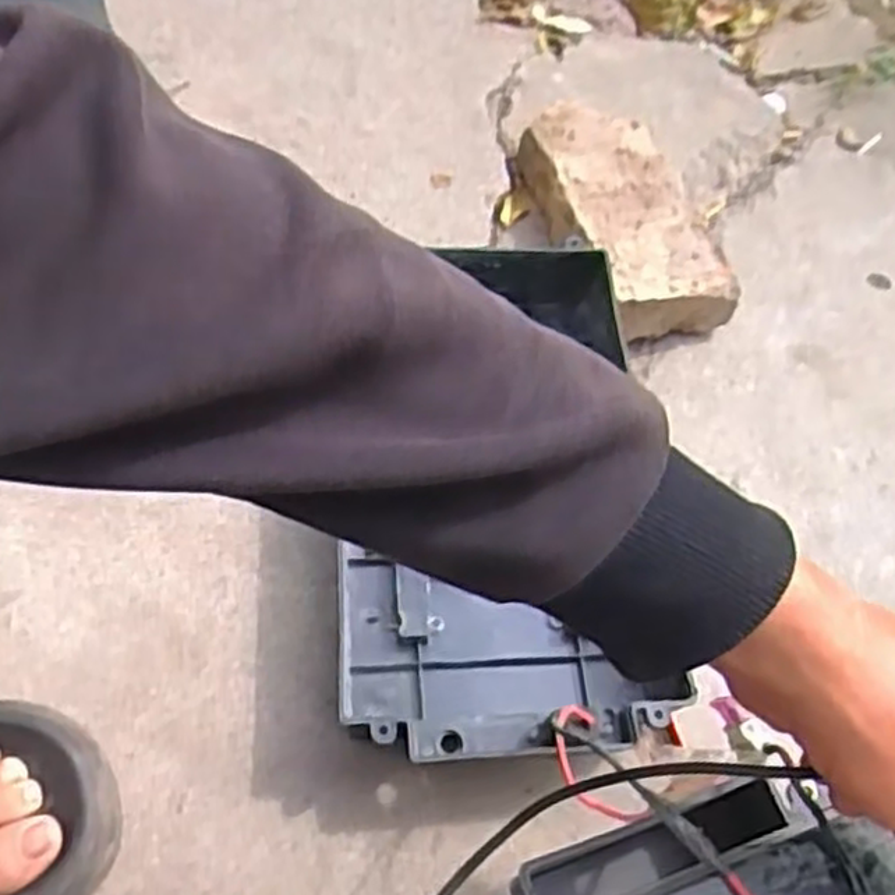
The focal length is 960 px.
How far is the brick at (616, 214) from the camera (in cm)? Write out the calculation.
Edges: (556, 104), (690, 334)
Physical size ≈ 21.3 cm
Size in pixels = √((690 − 556)² + (334 − 104)²) = 266 px
Depth = focal length × physical size ÷ size in pixels = 960 × 21.3 ÷ 266 = 76.9 cm
